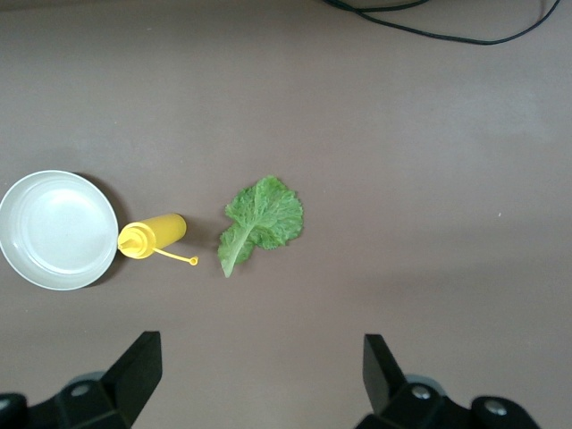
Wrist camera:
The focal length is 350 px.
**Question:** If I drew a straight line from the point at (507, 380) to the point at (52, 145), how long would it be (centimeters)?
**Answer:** Approx. 88 cm.

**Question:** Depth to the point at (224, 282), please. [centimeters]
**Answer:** Approx. 59 cm.

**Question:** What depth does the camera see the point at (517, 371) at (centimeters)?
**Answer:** Approx. 60 cm.

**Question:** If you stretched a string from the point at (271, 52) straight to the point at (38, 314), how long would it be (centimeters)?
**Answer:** Approx. 60 cm.

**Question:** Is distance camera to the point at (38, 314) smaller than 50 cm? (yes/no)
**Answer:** No.

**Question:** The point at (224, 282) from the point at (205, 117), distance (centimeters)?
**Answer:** Approx. 28 cm.

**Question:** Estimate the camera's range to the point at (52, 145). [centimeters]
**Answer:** Approx. 57 cm.

